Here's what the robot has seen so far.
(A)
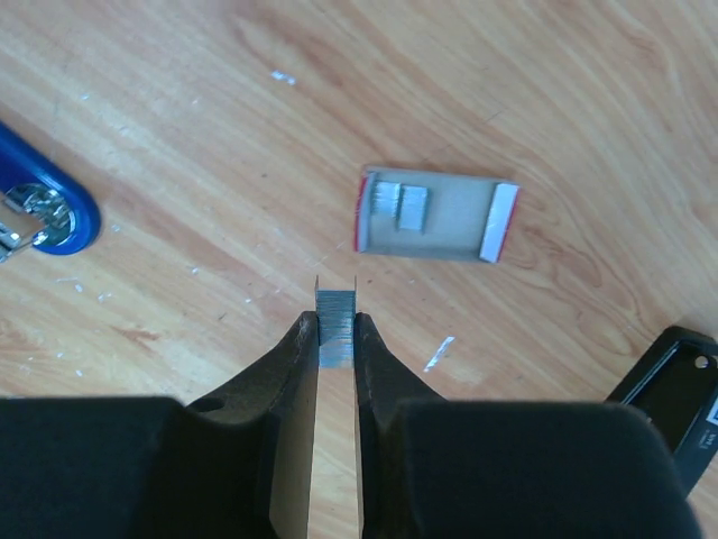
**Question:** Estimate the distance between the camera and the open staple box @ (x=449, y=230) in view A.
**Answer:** 20.1 cm

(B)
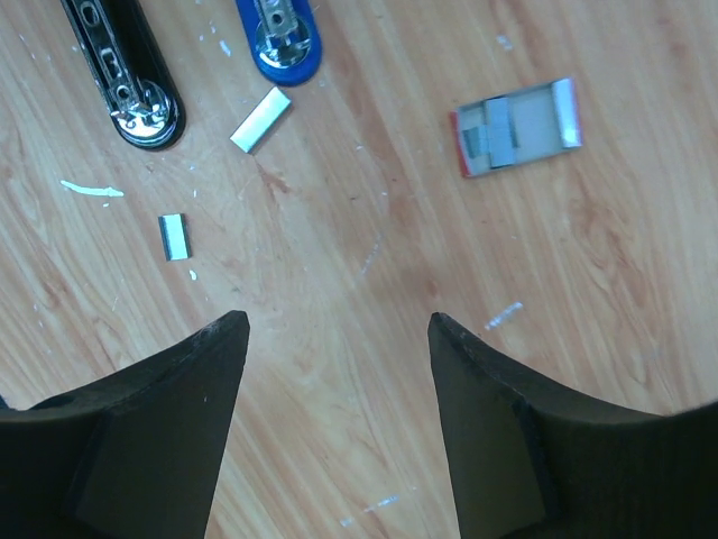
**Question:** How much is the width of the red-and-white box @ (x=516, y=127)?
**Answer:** 3.9 cm

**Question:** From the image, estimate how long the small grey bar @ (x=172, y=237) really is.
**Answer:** 2.5 cm

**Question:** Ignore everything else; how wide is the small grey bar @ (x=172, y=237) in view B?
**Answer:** 1.6 cm

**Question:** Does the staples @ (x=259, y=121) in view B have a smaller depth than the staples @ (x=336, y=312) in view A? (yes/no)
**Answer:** no

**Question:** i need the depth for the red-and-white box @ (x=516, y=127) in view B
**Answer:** 24.3 cm

